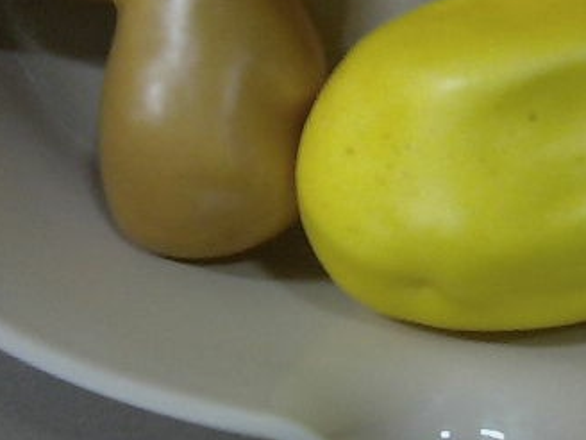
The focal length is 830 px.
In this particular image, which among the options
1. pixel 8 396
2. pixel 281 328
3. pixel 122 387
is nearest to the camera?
pixel 122 387

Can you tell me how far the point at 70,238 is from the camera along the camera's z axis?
155 millimetres

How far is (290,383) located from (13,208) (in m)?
0.060

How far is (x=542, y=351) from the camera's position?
14.3 cm

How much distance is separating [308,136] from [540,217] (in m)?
0.043

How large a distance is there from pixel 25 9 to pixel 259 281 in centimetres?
7.4

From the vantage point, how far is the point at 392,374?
0.141 meters

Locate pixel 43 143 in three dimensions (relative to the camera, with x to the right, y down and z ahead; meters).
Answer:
(-0.048, -0.015, 0.170)

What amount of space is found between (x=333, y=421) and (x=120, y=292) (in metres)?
0.044

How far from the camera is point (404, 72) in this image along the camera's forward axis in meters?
0.137

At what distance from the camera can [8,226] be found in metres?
0.150

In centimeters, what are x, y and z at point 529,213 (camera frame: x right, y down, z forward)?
(3.8, -0.1, 13.1)

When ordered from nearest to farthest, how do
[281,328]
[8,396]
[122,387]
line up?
[122,387] → [281,328] → [8,396]

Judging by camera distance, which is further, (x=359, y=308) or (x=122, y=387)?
(x=359, y=308)

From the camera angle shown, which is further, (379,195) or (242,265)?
(242,265)

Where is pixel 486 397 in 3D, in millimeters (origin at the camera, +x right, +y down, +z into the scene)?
(33, 30, 137)

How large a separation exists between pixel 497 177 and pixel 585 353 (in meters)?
0.037

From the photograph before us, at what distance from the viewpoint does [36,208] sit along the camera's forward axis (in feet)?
0.516

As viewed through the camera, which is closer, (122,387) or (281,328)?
(122,387)

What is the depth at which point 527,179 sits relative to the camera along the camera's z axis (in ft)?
0.428

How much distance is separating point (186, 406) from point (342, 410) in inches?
0.97

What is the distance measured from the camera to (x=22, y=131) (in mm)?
169

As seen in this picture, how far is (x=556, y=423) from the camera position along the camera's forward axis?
13.1cm
